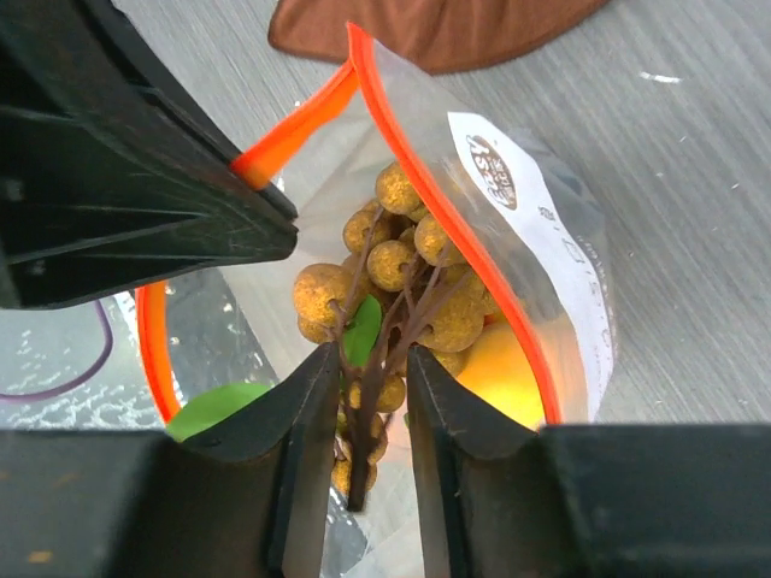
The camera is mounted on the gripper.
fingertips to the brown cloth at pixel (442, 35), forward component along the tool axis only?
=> Around 28 cm to go.
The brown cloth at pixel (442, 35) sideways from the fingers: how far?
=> 5 cm to the right, approximately.
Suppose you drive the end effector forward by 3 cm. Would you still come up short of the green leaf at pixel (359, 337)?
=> no
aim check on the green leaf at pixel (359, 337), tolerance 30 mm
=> yes
